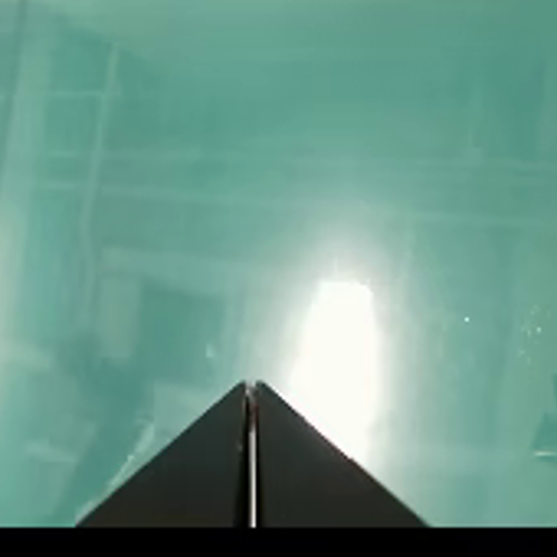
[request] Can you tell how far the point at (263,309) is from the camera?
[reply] 44.2cm
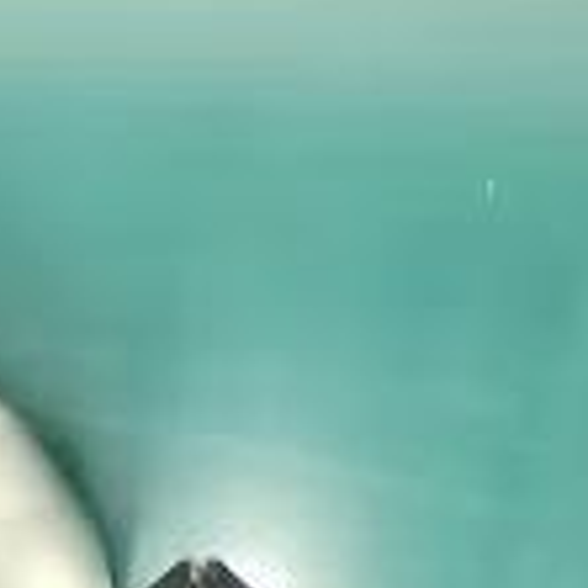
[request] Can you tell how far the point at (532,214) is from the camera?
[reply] 52.0cm
